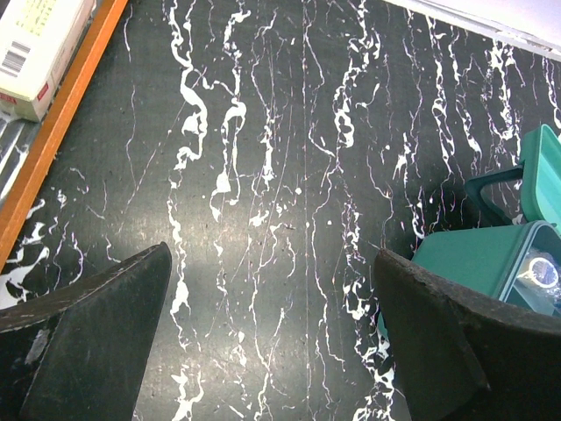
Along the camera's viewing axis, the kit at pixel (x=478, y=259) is 325 millimeters out.
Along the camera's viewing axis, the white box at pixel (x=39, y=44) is 224 millimeters out.
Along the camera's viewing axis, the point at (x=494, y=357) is 67 millimeters out.
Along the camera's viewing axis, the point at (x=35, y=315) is 77 millimeters out.
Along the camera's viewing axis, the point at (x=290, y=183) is 354 millimeters out.
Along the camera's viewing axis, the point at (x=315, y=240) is 359 millimeters out.
